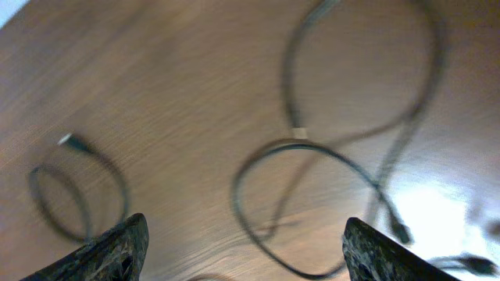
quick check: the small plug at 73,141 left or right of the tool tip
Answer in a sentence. I'd say left.
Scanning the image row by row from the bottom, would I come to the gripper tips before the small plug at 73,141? Yes.
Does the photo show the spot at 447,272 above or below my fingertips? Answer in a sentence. In the photo, the spot at 447,272 is below the fingertips.
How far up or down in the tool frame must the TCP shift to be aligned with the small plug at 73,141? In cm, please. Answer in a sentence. Shift 7.8 cm down.
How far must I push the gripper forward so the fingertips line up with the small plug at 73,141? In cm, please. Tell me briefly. Around 24.5 cm forward.
